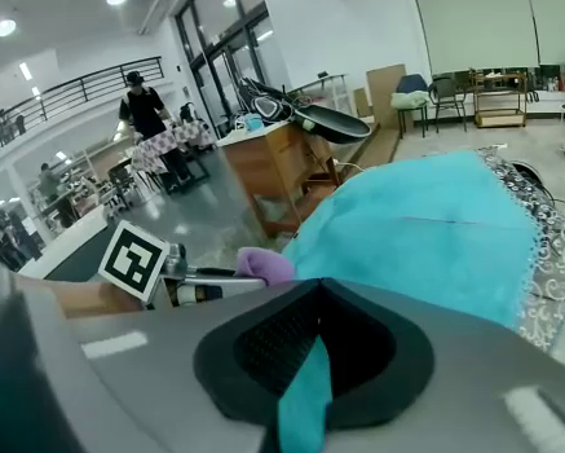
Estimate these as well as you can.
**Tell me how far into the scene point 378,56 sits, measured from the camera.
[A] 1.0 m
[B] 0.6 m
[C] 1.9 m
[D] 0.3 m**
C

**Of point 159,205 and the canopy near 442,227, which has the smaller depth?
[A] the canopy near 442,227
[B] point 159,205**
A

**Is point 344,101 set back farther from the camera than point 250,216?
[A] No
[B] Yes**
B

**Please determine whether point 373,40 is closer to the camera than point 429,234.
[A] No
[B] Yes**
A

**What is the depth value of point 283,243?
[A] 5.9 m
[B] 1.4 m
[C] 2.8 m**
B

